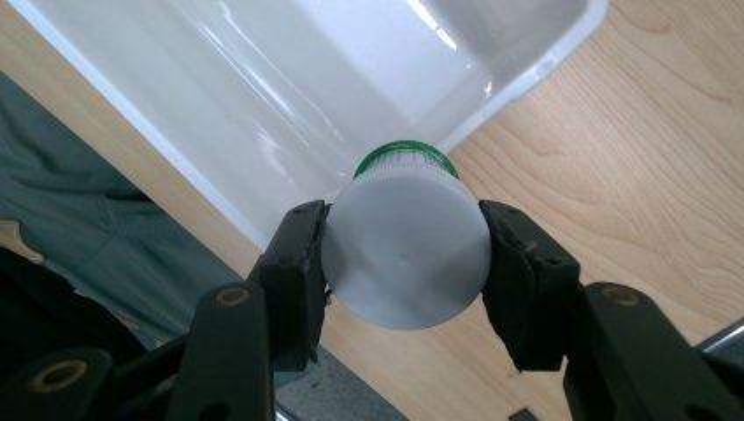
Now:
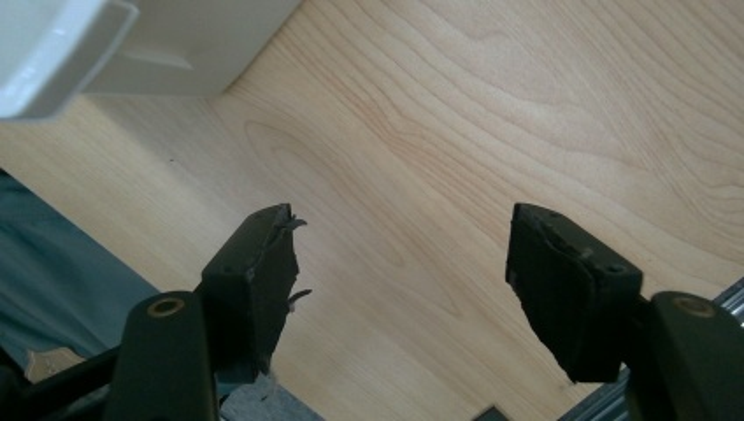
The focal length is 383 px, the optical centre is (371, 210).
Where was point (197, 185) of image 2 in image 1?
hidden
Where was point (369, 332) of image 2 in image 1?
[439, 350]
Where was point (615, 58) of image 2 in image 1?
[641, 176]
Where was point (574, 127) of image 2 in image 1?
[606, 220]
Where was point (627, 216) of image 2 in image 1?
[639, 283]
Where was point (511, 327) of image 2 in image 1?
hidden
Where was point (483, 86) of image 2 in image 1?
[543, 188]
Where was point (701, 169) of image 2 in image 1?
[696, 255]
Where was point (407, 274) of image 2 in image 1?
[472, 312]
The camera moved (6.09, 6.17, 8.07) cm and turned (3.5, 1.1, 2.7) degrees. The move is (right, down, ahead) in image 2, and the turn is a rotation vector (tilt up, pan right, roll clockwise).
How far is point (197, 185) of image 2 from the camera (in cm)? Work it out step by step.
Same point in image 1: hidden, so can't triangulate
Depth by eye: about 23.3 cm
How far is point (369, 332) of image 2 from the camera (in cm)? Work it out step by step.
Same point in image 1: (439, 350)
Lens distortion: small
With the camera's turn undone = (439, 350) rotated by (-3.5, -1.1, -2.7) degrees = (440, 373)
Parallax in x = 440 - 369 = 71 px
Pixels from centre = 440 - 371 = 69 px
Depth = (focal length * move right - pixels from centre * move ahead) / parallax = (383 * 6.09 - 69 * 8.07) / 71 = (2332.47 - 556.83) / 71 = 1775.64 / 71 = 25.0 cm
